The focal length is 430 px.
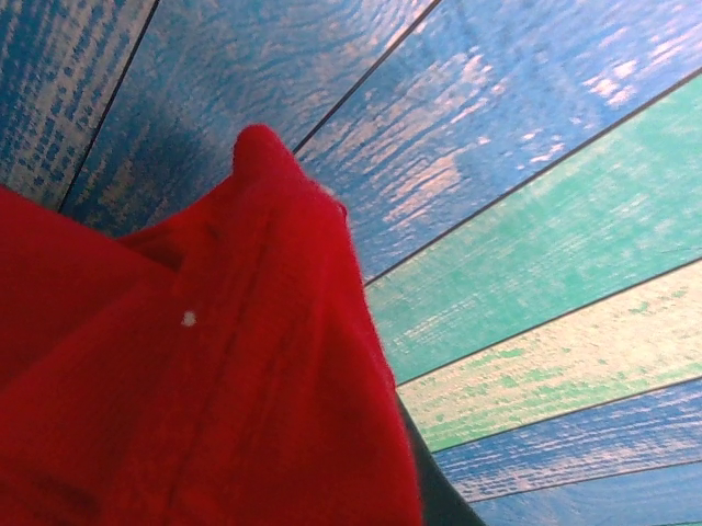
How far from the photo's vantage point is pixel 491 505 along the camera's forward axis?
0.45 metres

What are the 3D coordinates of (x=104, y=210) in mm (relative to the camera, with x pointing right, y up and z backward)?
(-178, 38, -305)

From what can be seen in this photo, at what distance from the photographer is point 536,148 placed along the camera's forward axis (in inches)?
8.21

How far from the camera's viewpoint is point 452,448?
399mm

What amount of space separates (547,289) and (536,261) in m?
0.02

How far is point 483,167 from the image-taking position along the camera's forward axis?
0.725 feet

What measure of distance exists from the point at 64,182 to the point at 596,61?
0.33 metres

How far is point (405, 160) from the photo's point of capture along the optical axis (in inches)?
9.00

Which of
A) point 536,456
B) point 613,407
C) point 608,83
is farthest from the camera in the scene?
point 536,456

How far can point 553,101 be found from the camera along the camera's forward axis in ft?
0.63

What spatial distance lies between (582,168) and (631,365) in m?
0.16

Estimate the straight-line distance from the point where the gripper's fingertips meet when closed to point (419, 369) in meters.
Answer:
0.25

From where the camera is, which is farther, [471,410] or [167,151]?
[471,410]

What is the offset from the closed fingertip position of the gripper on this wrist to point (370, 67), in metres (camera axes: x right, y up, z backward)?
(0.007, 0.126, -0.106)

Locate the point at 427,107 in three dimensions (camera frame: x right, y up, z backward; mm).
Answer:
(36, 76, -208)

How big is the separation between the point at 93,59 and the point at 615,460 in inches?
18.54

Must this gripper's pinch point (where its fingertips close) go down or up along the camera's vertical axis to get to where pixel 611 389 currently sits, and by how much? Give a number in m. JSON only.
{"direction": "down", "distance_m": 0.057}

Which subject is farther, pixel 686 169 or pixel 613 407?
pixel 613 407

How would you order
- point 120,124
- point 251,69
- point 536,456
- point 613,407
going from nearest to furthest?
1. point 251,69
2. point 120,124
3. point 613,407
4. point 536,456

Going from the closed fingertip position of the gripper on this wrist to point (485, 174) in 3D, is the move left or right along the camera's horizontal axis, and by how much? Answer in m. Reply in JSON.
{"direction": "right", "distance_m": 0.069}

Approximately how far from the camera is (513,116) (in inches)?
7.94

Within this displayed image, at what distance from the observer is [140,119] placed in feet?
0.81

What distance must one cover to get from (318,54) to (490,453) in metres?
0.36

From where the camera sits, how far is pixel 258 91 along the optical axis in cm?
22.1

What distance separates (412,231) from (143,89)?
0.17 m

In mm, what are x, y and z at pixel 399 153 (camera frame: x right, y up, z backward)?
(25, 58, -226)

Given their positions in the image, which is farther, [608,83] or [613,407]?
[613,407]
